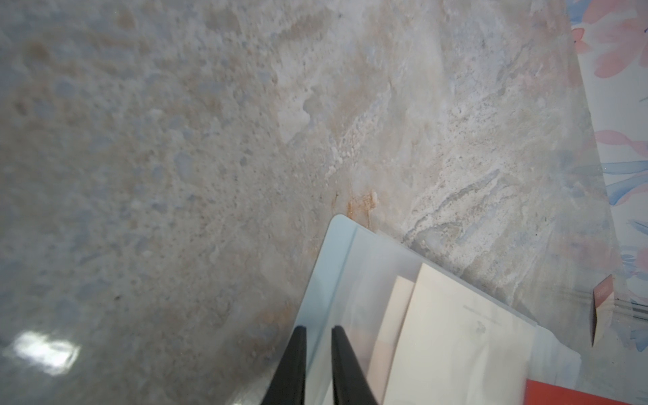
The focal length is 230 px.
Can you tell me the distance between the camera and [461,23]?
158 millimetres

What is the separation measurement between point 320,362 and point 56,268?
97mm

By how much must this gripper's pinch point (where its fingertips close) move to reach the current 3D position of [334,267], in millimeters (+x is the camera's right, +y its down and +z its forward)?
(7, -24, 10)

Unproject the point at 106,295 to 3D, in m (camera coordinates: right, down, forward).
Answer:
(-0.063, 0.025, 0.067)

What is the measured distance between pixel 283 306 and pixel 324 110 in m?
0.082

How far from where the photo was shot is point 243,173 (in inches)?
3.35

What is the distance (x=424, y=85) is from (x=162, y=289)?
0.533ft

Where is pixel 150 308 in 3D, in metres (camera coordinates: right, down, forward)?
(-0.054, 0.030, 0.072)

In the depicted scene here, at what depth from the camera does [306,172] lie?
3.87 inches

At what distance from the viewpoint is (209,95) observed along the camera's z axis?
79 millimetres

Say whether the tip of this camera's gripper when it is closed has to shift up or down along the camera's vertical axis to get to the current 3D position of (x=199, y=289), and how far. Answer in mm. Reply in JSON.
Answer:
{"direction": "up", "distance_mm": 23}

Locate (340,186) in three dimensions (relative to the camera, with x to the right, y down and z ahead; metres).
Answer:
(0.010, -0.009, 0.107)

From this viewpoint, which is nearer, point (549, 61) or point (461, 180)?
point (461, 180)

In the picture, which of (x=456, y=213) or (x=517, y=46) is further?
(x=517, y=46)

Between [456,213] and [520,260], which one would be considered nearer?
[456,213]

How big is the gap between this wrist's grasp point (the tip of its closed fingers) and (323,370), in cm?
2.2

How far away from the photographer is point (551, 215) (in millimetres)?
257

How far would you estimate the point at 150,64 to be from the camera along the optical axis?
7.1cm

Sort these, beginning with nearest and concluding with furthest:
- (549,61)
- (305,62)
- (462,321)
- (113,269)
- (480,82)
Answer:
(113,269), (305,62), (462,321), (480,82), (549,61)

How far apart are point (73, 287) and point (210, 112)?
0.205 feet

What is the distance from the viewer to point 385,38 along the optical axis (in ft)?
0.397

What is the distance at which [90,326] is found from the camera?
65mm

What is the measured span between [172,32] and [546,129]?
34.1 cm

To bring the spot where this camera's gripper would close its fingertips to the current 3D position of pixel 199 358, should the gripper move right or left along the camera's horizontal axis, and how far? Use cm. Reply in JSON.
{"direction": "left", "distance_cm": 4.2}

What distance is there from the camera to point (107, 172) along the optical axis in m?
0.066

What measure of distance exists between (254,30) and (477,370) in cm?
21.9

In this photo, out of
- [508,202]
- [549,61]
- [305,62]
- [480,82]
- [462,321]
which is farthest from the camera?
[549,61]
